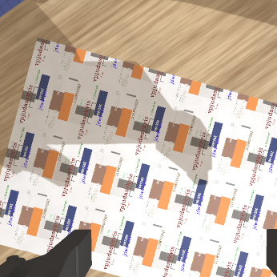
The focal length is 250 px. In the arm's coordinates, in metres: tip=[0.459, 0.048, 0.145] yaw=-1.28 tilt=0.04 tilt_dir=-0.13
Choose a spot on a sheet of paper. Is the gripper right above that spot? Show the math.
Sheet of paper: pixel (151, 175)
Spot straight below the gripper: (170, 209)
Gap right in the image ≈ -0.019 m
Gap up in the image ≈ 0.035 m
Image right, in the arm's axes = (cos(yaw), sin(yaw)) = (cos(-1.28), sin(-1.28)) = (0.287, -0.958)
Image up, in the arm's axes = (-sin(yaw), cos(yaw)) = (0.958, 0.287)
Move = gap right × image right + gap up × image up = -0.019 × (0.287, -0.958) + 0.035 × (0.958, 0.287) = (0.028, 0.028) m
Goal = tip + move = (0.459, 0.048) + (0.028, 0.028) = (0.487, 0.076) m
Length of the move = √(0.028² + 0.028²) = 0.040 m
Lined up (within 0.02 m)? 0.040 ≥ 0.02, so no
